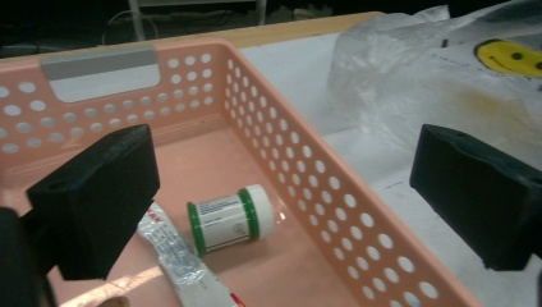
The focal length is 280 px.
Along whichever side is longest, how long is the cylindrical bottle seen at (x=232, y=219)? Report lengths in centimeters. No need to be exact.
about 5 cm
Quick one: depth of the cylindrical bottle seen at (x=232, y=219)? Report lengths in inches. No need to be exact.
about 7 in
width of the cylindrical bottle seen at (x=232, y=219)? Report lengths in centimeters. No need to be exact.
about 3 cm
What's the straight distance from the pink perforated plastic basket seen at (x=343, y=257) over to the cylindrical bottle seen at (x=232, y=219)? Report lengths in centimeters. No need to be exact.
about 8 cm
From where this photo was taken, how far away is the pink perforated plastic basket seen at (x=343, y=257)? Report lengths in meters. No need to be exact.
about 0.19 m
